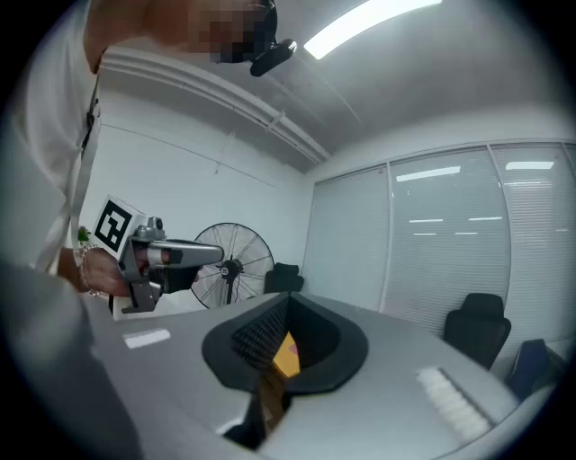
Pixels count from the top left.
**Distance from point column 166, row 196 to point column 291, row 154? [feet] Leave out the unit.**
6.7

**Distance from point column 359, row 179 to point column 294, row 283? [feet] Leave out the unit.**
5.3

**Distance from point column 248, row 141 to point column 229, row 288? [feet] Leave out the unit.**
6.6

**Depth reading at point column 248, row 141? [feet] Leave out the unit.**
6.0

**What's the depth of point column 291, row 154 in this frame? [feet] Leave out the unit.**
7.6

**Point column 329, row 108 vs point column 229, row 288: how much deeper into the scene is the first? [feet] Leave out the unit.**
2.3

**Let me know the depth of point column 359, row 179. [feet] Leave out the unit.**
5.0

